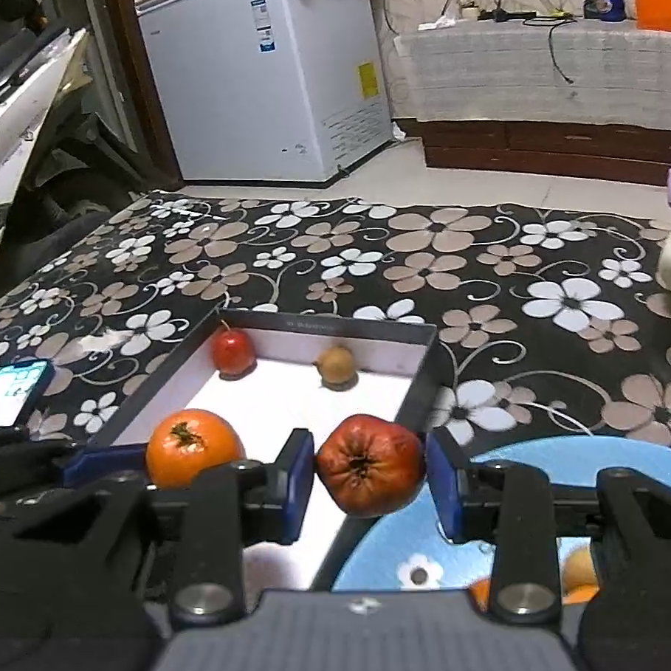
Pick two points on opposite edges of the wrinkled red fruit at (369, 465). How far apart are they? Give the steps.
True size ≈ 2.6 cm
Edges: (348, 514), (390, 421)
Size in pixels = sqrt((390 - 348)^2 + (514 - 421)^2) = 102 px
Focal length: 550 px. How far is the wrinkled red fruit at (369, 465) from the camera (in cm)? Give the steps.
Distance from the camera = focal length * true size / size in pixels = 550 * 2.6 / 102 = 14.0 cm
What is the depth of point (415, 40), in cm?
170.0
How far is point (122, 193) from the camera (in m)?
1.465
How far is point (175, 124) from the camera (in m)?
2.189
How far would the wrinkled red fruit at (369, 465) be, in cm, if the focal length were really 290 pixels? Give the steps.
Distance from the camera = focal length * true size / size in pixels = 290 * 2.6 / 102 = 7.4 cm
